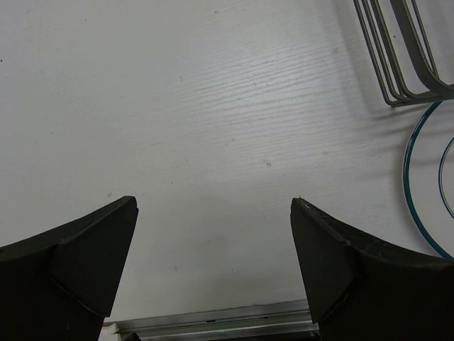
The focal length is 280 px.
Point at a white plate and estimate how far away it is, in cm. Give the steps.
Location: (429, 153)
Edges: (428, 108), (428, 242)
Size in pixels = 242 − 108 = 134 px
Actual size ≈ 11.7 cm
Depth = focal length × actual size ÷ size in pixels = 280 × 11.7 ÷ 134 = 24.4 cm
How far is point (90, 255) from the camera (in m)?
0.102
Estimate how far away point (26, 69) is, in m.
0.316
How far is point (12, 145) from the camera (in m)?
0.320
